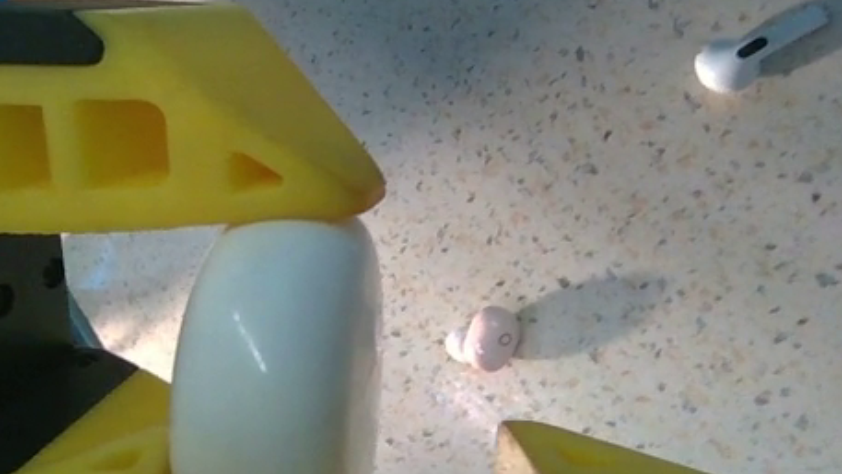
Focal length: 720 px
> If detections are sorted by top-left-origin y in descending order, which comes first, the tiny pink earbud at x=491, y=336 or the white stemmed earbud at x=756, y=48?
[A] the tiny pink earbud
[B] the white stemmed earbud
[A] the tiny pink earbud
> Project the centers of the white stemmed earbud at x=756, y=48 and the tiny pink earbud at x=491, y=336 onto the image's horizontal axis. Which end of the resulting interval, right or left, comes from the white stemmed earbud at x=756, y=48?
[A] left
[B] right
[B] right
